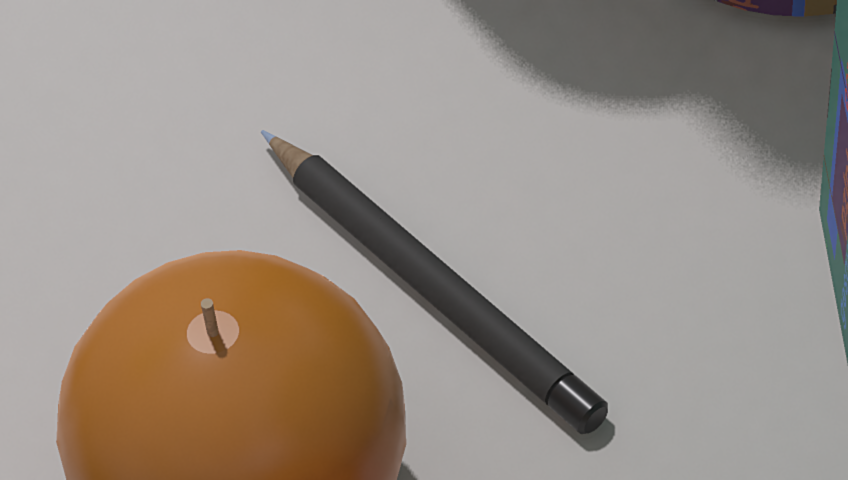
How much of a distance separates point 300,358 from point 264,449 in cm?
2.1

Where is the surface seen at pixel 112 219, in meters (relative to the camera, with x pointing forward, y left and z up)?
(0.685, 0.077, 0.005)

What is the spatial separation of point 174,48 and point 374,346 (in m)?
0.154

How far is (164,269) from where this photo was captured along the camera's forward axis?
1.960ft

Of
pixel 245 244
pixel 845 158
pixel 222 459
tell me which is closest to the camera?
pixel 222 459

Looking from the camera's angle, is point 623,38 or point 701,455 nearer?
point 701,455

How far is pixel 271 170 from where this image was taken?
691 mm

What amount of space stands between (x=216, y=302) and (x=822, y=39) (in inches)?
7.91

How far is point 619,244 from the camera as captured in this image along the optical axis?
67.1 centimetres

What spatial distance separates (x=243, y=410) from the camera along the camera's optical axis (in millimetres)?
569

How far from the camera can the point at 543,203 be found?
0.680 metres

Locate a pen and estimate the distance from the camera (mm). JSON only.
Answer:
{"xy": [443, 288], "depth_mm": 655}

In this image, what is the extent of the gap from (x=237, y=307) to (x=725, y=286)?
0.137 metres

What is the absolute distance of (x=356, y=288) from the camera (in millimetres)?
668

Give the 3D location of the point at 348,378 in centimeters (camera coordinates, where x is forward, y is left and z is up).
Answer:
(58.0, 1.6, -2.9)

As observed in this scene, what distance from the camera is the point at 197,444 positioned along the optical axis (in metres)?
0.567

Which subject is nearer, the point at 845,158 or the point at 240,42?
the point at 845,158

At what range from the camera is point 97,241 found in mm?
681
